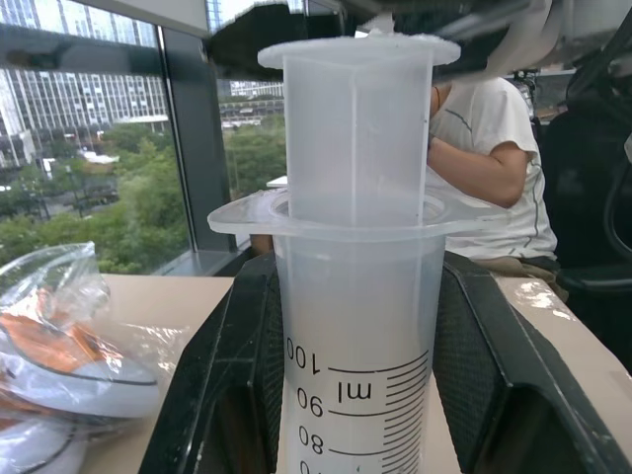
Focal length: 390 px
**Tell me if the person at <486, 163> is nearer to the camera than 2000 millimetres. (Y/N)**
Y

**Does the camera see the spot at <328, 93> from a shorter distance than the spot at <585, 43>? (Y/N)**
Y

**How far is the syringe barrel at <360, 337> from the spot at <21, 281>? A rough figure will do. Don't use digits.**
four hundred sixty millimetres

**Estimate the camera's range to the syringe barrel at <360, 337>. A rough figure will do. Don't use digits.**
seventy-six millimetres

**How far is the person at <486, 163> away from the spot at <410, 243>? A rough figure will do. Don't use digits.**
nine hundred six millimetres

